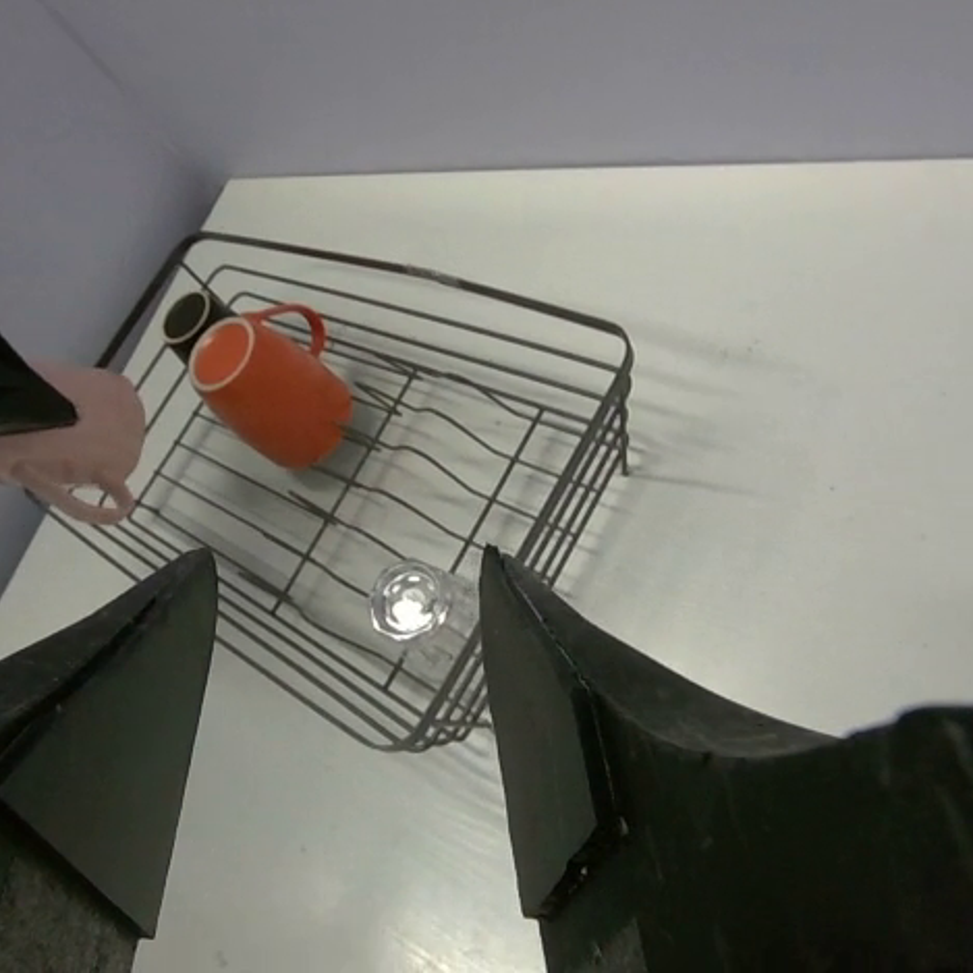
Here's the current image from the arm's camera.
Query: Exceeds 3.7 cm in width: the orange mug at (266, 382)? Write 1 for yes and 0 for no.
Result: 1
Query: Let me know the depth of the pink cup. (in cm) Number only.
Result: 52.1
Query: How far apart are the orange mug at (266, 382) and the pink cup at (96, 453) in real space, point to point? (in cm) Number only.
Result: 11.9
